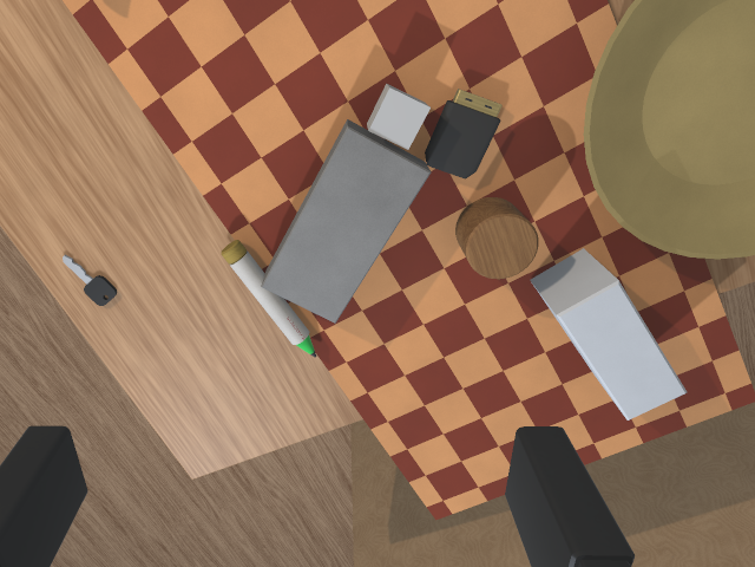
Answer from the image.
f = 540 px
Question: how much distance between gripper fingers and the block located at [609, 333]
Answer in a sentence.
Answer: The block located at [609, 333] is 26.6 cm away.

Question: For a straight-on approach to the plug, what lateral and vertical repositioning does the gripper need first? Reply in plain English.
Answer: 8.5 cm to the right and 2.4 cm up to line up with the plug.

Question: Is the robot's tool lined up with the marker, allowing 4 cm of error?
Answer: No.

